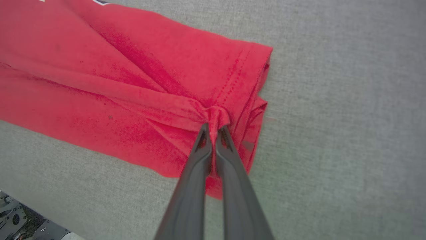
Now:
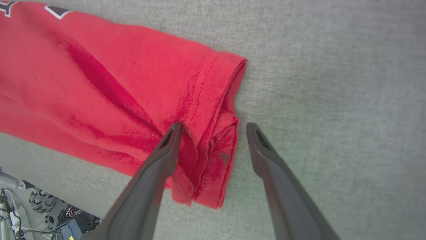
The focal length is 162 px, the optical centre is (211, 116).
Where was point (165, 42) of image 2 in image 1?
[200, 41]
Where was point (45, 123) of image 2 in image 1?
[45, 107]
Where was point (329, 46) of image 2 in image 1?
[336, 61]
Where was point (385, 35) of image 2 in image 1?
[377, 57]
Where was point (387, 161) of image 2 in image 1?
[390, 160]
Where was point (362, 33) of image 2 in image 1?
[360, 54]
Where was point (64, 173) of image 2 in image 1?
[49, 167]
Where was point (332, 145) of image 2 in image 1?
[344, 143]
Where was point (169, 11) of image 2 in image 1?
[203, 20]
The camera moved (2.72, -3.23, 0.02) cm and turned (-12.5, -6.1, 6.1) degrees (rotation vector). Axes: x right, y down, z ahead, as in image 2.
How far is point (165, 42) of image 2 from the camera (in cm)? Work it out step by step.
Match in image 1: (200, 41)
Lens distortion: small
Corrected for the turn = (200, 41) rotated by (12.5, 6.1, -6.1) degrees = (206, -6)
Disparity in y = -6 - 42 = -48 px
Pixels from centre = -6 - 116 = -122 px
Depth = (focal length · move down - pixels from centre · move ahead) / disparity = (162 · (-3.23) - (-122) · 0.02) / (-48) = (-523.26 - (-2.44)) / (-48) = -520.82 / (-48) = 10.9 cm
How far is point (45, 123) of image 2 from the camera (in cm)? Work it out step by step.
Match in image 1: (45, 107)
Lens distortion: too large to triangulate
Depth by eye ≈ 15.3 cm
